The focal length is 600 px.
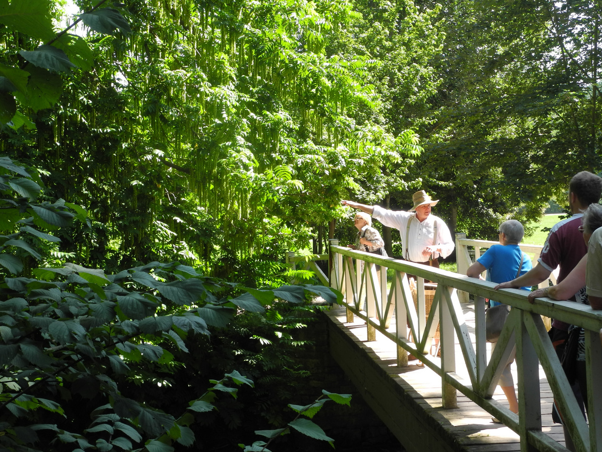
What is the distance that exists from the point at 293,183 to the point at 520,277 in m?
5.22

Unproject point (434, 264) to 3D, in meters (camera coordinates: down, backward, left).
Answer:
(0.45, -7.02, -1.57)

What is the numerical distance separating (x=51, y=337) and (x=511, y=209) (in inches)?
894

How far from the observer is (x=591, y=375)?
257 centimetres

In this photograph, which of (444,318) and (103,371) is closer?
(103,371)

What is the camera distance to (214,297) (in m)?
1.78

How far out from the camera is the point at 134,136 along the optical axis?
8.38 m

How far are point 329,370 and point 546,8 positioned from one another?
10948mm

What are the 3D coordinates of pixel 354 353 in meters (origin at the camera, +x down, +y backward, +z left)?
(1.67, -7.83, -0.71)

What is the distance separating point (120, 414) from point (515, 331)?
2.36 meters

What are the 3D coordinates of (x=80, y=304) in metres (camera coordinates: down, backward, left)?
(0.23, -1.78, 0.65)

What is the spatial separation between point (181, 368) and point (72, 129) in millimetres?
4199

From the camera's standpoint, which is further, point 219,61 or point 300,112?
point 300,112

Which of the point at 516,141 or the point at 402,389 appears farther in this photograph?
the point at 516,141

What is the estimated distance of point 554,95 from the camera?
14.8m

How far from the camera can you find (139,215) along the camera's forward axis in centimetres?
834

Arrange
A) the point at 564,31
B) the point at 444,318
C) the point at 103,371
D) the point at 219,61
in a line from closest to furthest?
the point at 103,371, the point at 444,318, the point at 219,61, the point at 564,31

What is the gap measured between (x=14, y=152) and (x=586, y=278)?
698cm

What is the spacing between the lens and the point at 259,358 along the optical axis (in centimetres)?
945

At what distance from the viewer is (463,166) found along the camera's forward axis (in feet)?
60.0

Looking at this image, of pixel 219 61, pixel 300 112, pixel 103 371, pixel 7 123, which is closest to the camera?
pixel 7 123

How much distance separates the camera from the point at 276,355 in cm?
977

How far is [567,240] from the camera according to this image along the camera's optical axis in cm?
356
